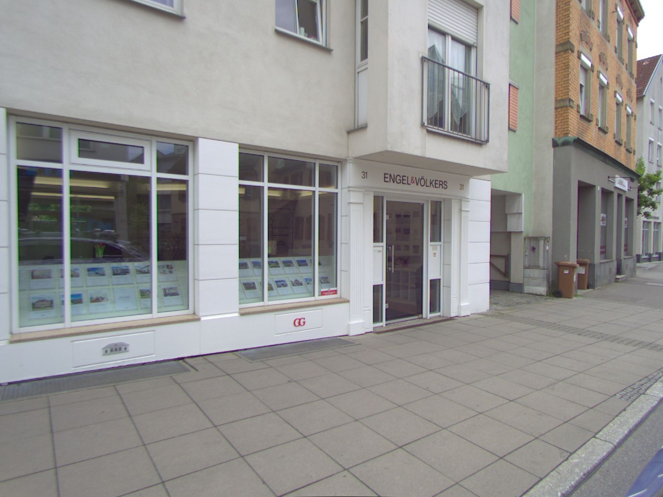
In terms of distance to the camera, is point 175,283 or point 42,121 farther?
point 175,283

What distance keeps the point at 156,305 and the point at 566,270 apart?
9940mm

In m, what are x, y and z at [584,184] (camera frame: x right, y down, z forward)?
(8.08, -1.96, 12.86)

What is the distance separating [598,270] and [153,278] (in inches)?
520

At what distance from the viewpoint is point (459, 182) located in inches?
305

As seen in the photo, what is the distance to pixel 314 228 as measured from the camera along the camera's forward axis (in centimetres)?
613

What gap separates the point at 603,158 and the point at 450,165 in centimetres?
910

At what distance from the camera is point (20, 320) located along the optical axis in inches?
163

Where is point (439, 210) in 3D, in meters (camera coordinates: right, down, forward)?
(2.11, -0.72, 7.97)

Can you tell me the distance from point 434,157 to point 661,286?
12.0 m

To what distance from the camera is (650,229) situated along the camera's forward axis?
29678 mm

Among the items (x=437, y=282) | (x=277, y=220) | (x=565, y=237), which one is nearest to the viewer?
(x=437, y=282)

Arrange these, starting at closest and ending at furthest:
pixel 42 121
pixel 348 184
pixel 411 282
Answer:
pixel 42 121
pixel 348 184
pixel 411 282

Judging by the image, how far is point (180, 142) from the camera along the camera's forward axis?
4986mm

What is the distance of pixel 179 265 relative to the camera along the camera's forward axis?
18.1ft

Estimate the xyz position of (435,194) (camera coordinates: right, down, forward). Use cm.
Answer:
(188, -94, 738)

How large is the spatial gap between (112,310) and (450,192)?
5746 millimetres

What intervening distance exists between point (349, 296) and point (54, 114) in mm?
4214

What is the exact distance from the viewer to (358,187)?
20.7 ft

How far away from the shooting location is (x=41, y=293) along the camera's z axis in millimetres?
4505

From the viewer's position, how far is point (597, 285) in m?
12.7

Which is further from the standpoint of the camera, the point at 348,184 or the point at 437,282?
the point at 437,282

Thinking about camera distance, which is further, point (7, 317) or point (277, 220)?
point (277, 220)
